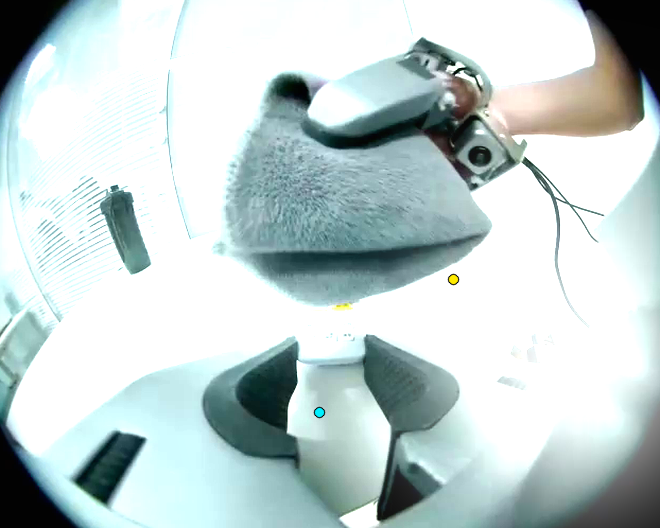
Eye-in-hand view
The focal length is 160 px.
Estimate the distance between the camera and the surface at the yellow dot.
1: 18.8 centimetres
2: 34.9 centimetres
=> 1: 18.8 centimetres
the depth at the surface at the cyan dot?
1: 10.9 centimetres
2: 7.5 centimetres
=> 2: 7.5 centimetres
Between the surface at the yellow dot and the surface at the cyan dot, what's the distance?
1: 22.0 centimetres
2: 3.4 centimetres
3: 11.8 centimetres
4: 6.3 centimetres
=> 1: 22.0 centimetres
